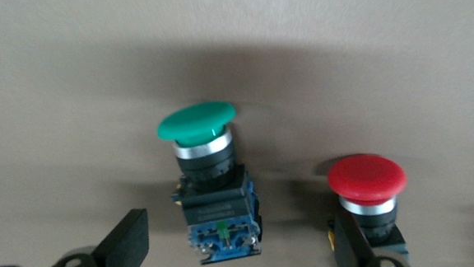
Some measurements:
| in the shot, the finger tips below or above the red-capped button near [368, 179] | Below. |
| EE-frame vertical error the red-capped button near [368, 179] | Up 2.1 cm. |
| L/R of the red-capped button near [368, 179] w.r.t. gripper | Right. |
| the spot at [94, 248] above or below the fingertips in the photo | Below. |
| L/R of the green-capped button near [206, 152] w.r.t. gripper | Left. |
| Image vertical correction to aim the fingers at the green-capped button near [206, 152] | Up. |
